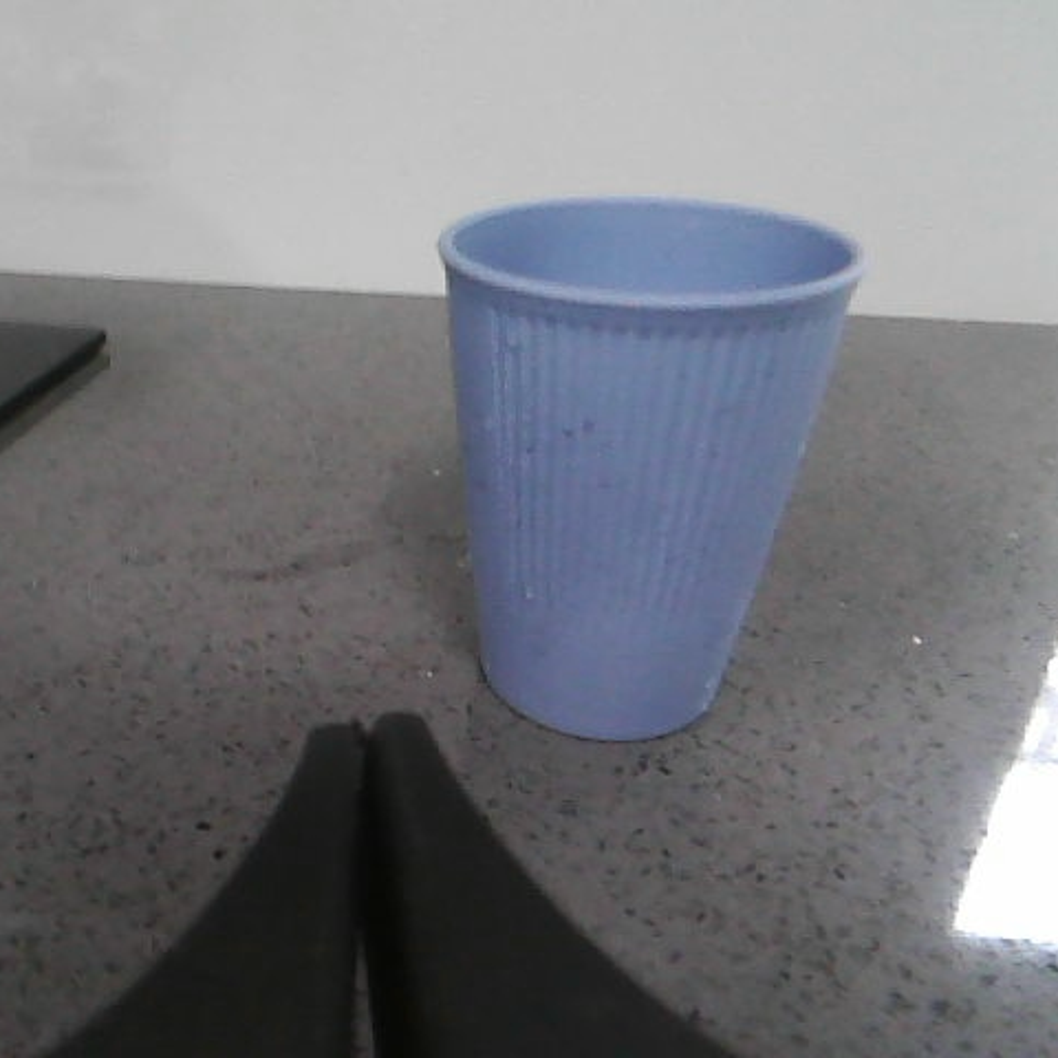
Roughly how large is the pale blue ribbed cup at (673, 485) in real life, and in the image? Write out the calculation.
Real span ≈ 12.2 cm
Edge pixels: (645, 198), (697, 718)
Apparent span = √((697 − 645)² + (718 − 198)²) = 523 px
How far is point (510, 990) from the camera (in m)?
0.06
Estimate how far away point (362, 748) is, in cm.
10.5
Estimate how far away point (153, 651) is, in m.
0.28
